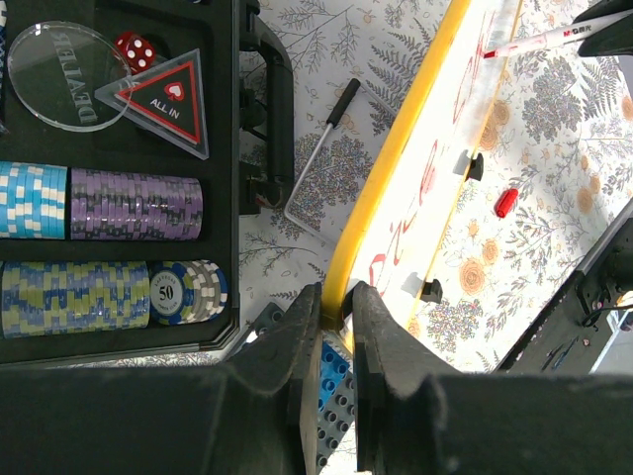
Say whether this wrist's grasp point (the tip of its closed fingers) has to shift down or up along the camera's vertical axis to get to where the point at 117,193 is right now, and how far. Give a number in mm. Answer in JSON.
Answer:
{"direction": "up", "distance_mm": 44}

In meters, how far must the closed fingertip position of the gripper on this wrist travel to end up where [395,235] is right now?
0.04

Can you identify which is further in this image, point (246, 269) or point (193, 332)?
point (246, 269)

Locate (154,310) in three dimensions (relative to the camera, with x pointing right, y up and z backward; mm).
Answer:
(-98, -44, -266)

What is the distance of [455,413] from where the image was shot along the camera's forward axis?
1.24 inches

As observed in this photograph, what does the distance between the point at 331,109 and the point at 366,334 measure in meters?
0.33

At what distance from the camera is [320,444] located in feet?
1.16

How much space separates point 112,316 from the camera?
0.785ft

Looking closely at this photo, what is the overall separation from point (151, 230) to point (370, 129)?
0.772 ft

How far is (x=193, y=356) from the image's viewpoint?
31.9 cm

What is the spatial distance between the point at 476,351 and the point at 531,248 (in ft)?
0.52

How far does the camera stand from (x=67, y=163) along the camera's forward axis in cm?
24.2

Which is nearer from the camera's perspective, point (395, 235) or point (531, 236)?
point (395, 235)

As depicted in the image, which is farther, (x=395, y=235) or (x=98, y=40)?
(x=98, y=40)

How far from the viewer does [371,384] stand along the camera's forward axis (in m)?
0.07

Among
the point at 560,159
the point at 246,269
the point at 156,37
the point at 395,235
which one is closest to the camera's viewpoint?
the point at 395,235

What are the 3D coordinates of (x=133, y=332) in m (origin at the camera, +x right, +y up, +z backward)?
(-0.106, -0.056, -0.255)

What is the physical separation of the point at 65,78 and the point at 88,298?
0.12 metres

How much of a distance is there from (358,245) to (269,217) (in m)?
0.24

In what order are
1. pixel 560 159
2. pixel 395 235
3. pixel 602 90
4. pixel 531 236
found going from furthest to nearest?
pixel 602 90, pixel 560 159, pixel 531 236, pixel 395 235

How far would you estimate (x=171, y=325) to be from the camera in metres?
0.27

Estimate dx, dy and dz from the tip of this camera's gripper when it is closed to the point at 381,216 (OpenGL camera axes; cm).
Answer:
(1.2, 2.7, 1.4)

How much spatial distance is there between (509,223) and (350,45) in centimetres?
27.8

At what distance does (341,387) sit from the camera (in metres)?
0.36

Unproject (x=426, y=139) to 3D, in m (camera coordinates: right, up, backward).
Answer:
(0.043, 0.038, -0.163)

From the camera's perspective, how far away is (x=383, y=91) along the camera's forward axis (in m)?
0.42

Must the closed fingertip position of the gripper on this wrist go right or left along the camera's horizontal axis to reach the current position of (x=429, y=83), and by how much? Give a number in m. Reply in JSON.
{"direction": "right", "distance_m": 0.029}
